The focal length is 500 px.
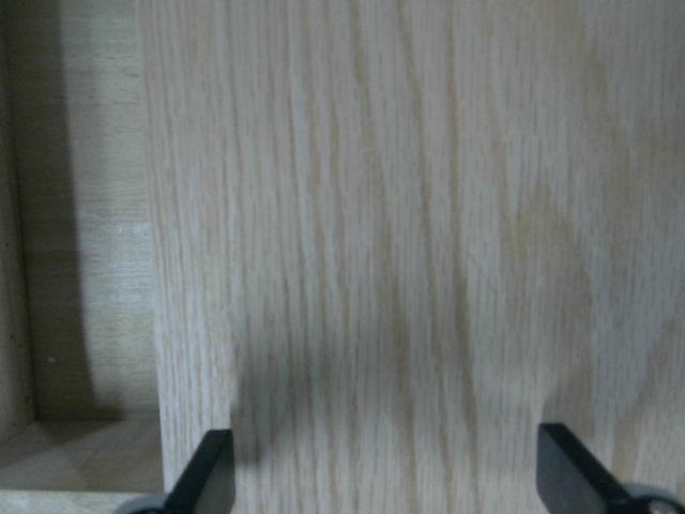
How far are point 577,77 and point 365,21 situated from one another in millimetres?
63

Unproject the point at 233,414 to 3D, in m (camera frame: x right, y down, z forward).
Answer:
(-0.035, 0.050, 0.158)

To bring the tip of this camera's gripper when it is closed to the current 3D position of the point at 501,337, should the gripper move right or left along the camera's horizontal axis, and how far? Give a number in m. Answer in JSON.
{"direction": "right", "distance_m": 0.036}

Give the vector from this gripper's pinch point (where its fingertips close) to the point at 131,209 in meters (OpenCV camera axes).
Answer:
(-0.108, -0.080, 0.064)

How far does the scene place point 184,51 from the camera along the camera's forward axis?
0.481ft

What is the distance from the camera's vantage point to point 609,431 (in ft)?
0.507

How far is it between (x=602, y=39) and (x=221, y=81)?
0.365 ft

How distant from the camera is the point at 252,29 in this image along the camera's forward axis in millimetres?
145

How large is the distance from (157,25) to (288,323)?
0.097 metres

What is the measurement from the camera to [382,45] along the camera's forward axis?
0.474ft

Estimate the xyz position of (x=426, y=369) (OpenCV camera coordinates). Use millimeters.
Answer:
(26, 35, 154)

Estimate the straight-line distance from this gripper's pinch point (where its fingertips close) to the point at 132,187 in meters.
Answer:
0.153

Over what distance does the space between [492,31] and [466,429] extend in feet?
0.392

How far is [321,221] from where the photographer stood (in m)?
0.151

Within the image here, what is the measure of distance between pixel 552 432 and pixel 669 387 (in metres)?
0.045

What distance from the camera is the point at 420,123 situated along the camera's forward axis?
5.77 inches

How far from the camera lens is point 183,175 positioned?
15.1 cm

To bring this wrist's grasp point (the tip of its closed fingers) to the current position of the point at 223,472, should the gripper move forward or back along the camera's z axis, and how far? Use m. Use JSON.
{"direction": "back", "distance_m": 0.028}

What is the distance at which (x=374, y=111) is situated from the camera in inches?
5.77

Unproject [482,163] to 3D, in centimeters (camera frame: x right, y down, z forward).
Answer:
(4.1, -2.8, 14.7)

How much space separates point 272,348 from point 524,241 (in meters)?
0.084

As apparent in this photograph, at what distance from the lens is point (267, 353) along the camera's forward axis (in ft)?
0.510
